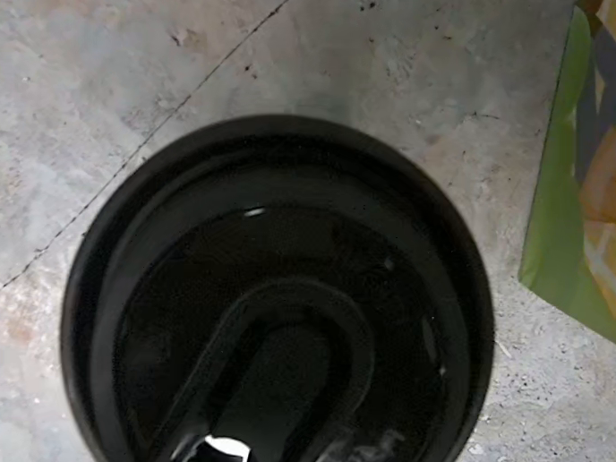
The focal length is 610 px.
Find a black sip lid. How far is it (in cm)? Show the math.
Pixel: (275, 338)
Edges: (76, 422), (476, 248)
Size in the image = √((476 - 76)² + (422 - 248)²) = 436 px
Real size ≈ 8.4 cm
Depth = focal length × real size / size in the image = 610 × 8.4 / 436 = 11.8 cm
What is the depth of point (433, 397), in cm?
11.2
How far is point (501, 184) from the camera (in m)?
0.23
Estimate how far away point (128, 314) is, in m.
0.11
